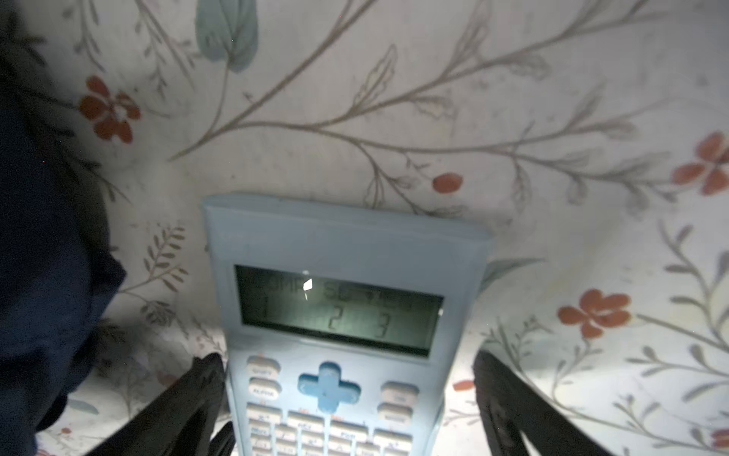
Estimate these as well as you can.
claw tip to the calculator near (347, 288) distance = 0.04 meters
